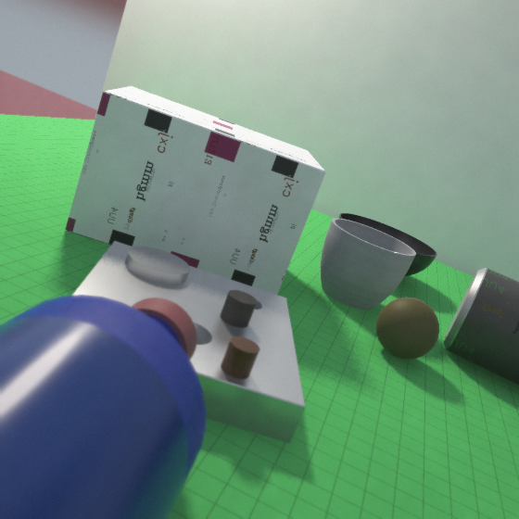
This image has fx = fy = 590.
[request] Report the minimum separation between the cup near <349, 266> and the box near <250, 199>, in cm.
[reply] 3 cm
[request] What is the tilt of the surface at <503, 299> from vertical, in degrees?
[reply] 42°
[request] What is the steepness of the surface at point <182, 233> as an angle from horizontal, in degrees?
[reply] 90°
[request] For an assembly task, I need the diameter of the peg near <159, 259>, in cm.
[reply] 4 cm
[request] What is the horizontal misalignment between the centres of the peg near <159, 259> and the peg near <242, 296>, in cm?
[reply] 6 cm
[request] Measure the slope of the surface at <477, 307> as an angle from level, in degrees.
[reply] 70°
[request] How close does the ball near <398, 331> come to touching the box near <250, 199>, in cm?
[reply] 7 cm
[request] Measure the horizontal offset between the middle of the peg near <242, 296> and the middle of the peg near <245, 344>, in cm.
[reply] 5 cm
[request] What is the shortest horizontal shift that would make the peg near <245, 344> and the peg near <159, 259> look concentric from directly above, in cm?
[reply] 10 cm
